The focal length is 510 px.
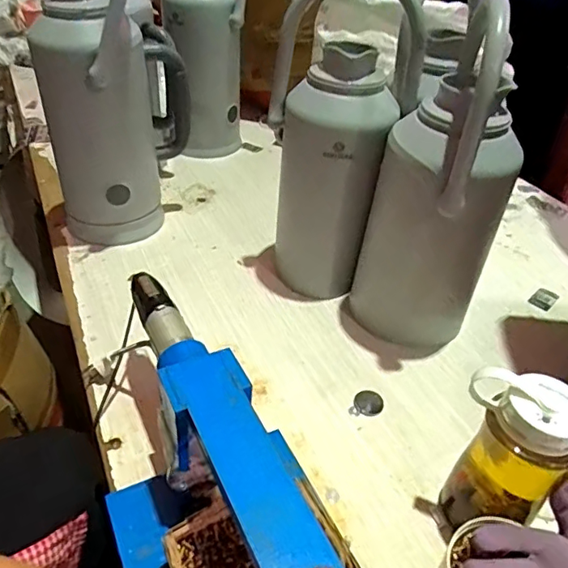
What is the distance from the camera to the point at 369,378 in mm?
696

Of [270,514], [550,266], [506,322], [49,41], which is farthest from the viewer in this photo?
[550,266]

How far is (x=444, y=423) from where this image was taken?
64.4 centimetres

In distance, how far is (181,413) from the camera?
42.8cm

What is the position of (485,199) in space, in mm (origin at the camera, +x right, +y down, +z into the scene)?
(235, -98, 604)

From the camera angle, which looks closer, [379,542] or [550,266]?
[379,542]

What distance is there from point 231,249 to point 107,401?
1.169ft

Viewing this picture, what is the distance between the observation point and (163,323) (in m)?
0.543

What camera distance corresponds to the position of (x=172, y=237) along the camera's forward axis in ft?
2.969

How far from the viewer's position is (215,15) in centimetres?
96.9

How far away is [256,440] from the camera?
0.456 m

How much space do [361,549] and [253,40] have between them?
102.2 cm

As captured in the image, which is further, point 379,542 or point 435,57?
point 435,57

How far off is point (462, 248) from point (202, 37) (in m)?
0.688

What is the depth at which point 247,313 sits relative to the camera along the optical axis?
76.9 cm

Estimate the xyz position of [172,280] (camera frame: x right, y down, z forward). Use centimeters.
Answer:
(-17.8, -0.5, 81.4)

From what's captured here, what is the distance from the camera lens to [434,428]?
0.638 metres

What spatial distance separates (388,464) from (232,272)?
392 millimetres

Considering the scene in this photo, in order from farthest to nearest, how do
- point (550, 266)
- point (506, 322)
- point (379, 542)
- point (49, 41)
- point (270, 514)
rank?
1. point (550, 266)
2. point (506, 322)
3. point (49, 41)
4. point (379, 542)
5. point (270, 514)

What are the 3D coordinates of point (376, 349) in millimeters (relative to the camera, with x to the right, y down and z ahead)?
(132, 94, 740)

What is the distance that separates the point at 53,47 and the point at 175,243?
1.149 ft

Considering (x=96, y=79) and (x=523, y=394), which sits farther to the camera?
(x=96, y=79)

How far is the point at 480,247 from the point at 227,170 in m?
0.628
